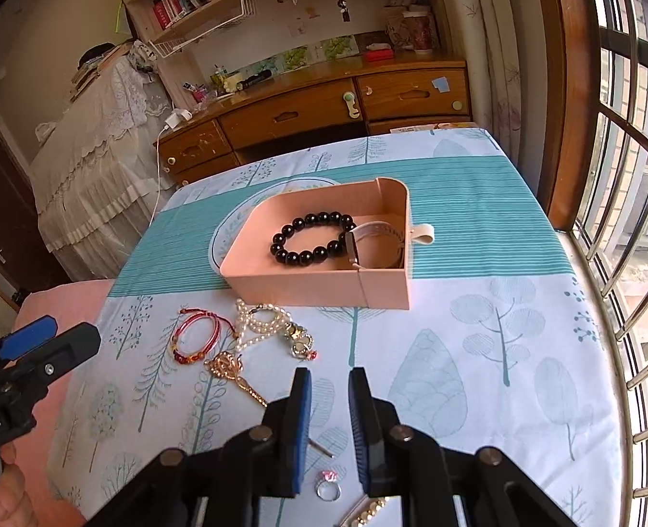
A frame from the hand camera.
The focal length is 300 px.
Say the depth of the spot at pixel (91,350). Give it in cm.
Roughly 11.5 cm.

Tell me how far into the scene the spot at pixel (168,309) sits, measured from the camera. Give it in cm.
Around 33.5 cm.

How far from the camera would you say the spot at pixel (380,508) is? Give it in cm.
It's 13.6 cm away.

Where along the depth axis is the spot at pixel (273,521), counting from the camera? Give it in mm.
The depth is 144 mm.

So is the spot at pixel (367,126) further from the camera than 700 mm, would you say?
yes

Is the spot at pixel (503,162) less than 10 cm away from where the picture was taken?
no

